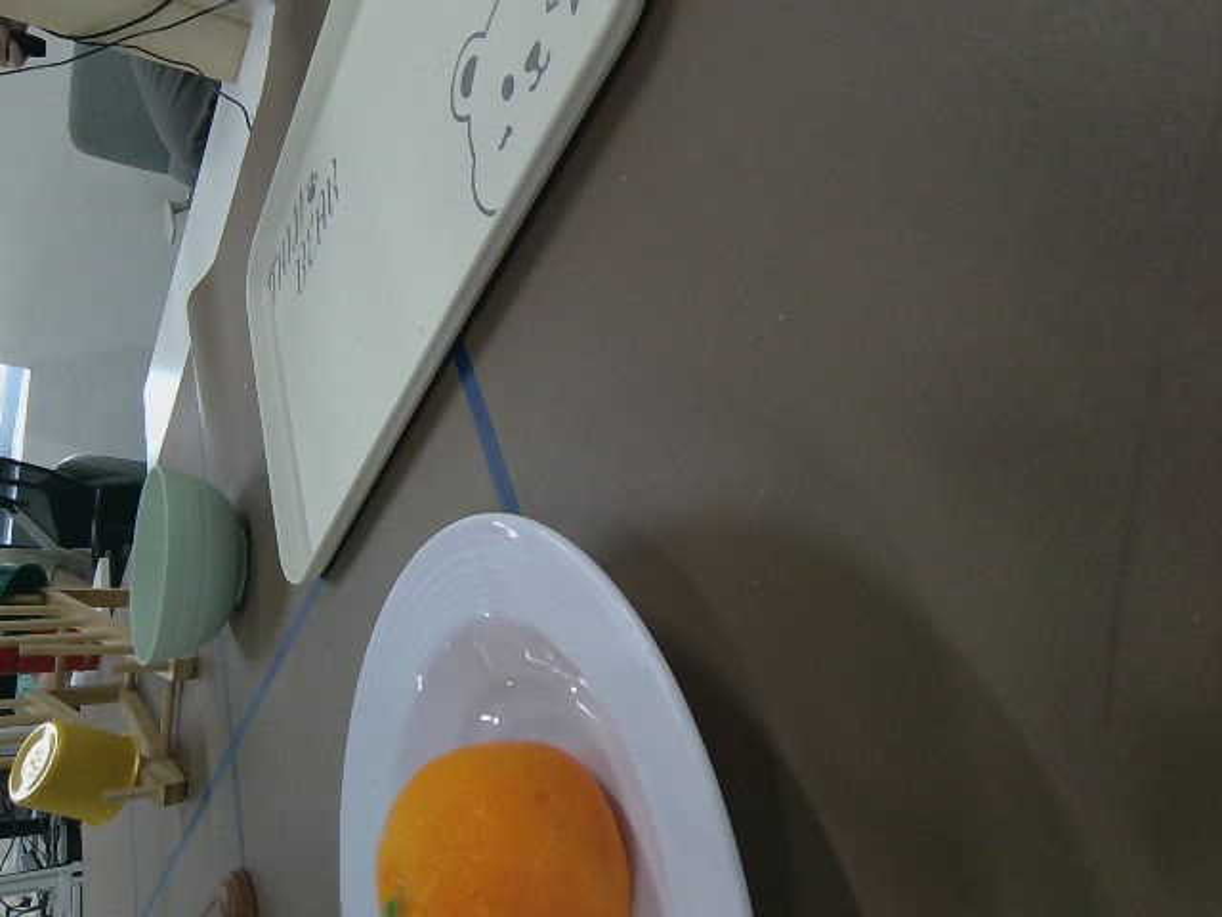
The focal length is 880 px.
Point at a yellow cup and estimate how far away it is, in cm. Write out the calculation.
Position in the image: (65, 772)
Endpoints: (17, 754), (133, 786)
Apparent size = √((133 - 17)² + (786 - 754)²) = 120 px
Actual size ≈ 9.4 cm
Depth = focal length · actual size / apparent size = 880 · 9.4 / 120 = 68.9 cm
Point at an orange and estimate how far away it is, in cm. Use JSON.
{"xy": [503, 830], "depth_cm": 21.9}
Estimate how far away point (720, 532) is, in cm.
22.9
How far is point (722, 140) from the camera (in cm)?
24.0
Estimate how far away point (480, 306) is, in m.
0.348
